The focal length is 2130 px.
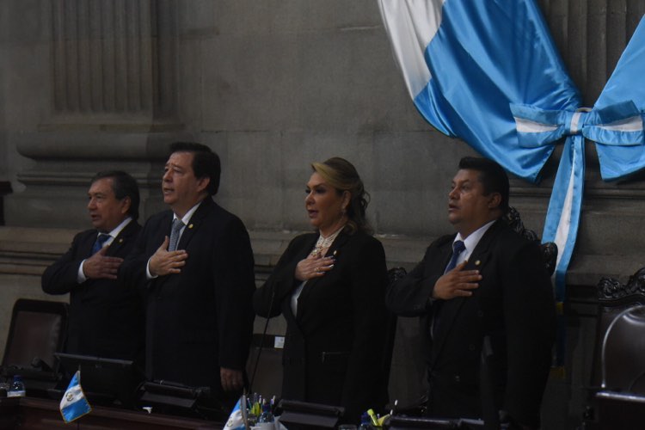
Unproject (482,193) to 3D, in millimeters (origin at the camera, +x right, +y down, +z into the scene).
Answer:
(643, -88, 8586)

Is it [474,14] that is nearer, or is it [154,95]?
[474,14]

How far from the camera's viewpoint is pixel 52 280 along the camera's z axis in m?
10.6

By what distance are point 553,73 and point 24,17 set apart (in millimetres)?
4829

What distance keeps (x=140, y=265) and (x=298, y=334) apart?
1.24 metres

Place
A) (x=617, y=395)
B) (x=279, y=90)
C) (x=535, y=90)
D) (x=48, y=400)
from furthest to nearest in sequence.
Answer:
1. (x=279, y=90)
2. (x=535, y=90)
3. (x=48, y=400)
4. (x=617, y=395)

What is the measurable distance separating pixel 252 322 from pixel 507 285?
187 cm

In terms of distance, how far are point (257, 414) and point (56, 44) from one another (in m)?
6.61

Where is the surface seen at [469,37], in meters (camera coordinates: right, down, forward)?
(0.76, -0.92, 10.98)

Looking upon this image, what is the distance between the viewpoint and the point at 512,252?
8274 millimetres

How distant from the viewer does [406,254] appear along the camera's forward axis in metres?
11.4

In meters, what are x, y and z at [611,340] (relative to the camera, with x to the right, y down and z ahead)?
(1.18, 0.51, 8.67)

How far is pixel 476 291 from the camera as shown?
8316mm

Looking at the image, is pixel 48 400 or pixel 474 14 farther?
pixel 474 14

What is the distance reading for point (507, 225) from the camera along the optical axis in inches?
339

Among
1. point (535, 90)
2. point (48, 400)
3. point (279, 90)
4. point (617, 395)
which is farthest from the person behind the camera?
point (279, 90)

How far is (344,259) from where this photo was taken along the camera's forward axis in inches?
354

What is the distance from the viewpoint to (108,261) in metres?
10.3

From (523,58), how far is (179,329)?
234 centimetres

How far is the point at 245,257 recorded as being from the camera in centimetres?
978

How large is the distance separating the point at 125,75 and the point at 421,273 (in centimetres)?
486

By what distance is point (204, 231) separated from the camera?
9.81 m

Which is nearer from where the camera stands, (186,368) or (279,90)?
(186,368)
